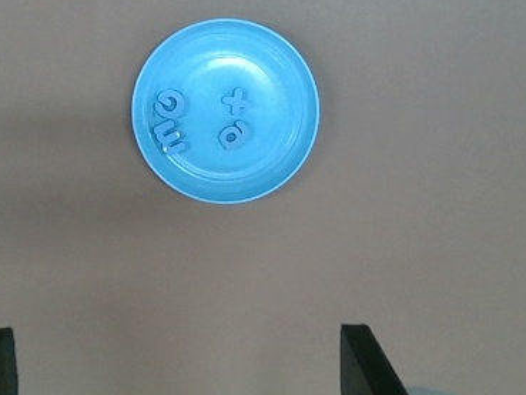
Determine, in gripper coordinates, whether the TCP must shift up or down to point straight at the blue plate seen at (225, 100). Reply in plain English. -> Go up.
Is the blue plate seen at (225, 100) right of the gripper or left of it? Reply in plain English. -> My answer: right.
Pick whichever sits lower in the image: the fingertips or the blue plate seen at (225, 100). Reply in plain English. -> The fingertips are lower in the image.
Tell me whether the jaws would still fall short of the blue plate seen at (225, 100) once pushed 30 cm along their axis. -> yes
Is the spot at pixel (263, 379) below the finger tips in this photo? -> Yes.
